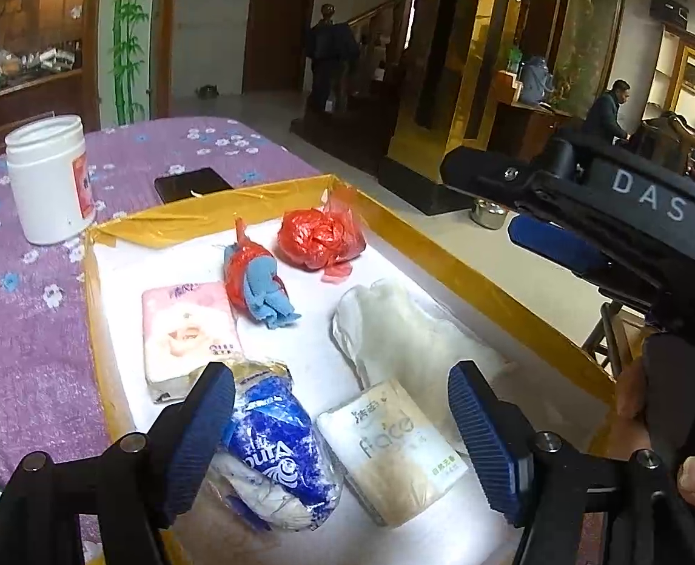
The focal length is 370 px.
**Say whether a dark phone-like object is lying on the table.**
Yes, it is

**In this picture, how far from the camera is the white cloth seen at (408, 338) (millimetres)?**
225 millimeters.

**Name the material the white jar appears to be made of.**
Plastic

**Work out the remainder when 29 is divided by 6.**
The remainder is 5.

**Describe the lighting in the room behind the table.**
Dim indoor lighting

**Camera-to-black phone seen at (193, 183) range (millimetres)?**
379 millimeters.

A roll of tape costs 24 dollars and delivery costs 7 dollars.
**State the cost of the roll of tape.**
The roll of tape costs 24 dollars.

